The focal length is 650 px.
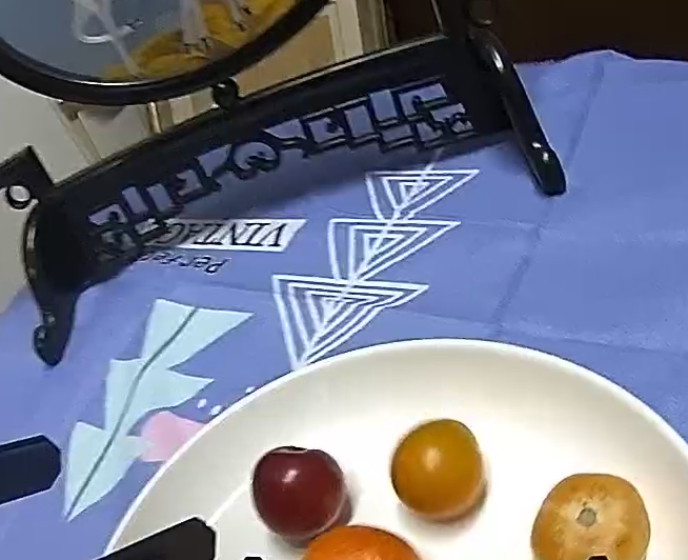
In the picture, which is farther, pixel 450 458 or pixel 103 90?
pixel 103 90

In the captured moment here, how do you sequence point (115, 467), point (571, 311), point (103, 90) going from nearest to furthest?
point (571, 311)
point (115, 467)
point (103, 90)

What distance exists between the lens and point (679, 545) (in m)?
0.184

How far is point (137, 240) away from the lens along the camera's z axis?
0.494 m

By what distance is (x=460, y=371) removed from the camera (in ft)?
0.879

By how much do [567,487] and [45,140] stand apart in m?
1.443

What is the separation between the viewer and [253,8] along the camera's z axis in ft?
1.285

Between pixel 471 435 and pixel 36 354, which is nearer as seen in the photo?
pixel 471 435

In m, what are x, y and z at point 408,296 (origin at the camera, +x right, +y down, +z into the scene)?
(0.036, 0.009, 0.363)

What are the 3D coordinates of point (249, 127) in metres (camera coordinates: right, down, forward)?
(-0.067, -0.107, 0.442)

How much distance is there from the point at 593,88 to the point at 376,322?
28.3cm

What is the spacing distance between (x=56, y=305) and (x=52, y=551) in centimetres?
20.6

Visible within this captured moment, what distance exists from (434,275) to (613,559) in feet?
0.701

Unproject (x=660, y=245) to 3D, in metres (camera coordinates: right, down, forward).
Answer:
(0.172, -0.024, 0.327)

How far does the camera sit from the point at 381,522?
0.250 metres

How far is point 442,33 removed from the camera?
0.410 metres

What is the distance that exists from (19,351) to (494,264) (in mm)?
377

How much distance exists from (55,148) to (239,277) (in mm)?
1163

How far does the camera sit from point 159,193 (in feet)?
1.534

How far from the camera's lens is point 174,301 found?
43.9cm

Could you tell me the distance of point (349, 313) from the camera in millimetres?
365

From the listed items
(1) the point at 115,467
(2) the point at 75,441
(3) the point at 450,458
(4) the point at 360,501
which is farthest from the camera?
(2) the point at 75,441

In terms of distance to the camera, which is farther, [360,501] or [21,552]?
[21,552]
